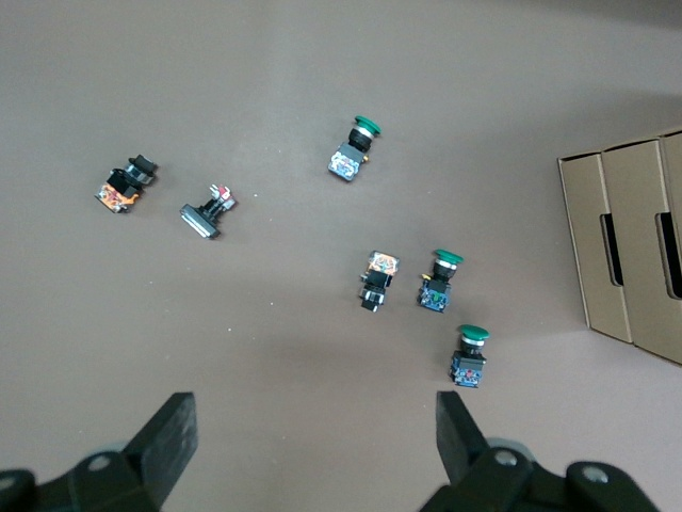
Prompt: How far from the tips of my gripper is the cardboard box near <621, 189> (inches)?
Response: 17.3 in

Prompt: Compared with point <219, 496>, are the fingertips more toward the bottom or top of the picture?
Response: top

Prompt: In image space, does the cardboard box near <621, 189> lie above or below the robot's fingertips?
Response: above

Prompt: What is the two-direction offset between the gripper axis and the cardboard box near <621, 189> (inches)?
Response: 12.4 in right, 4.0 in up

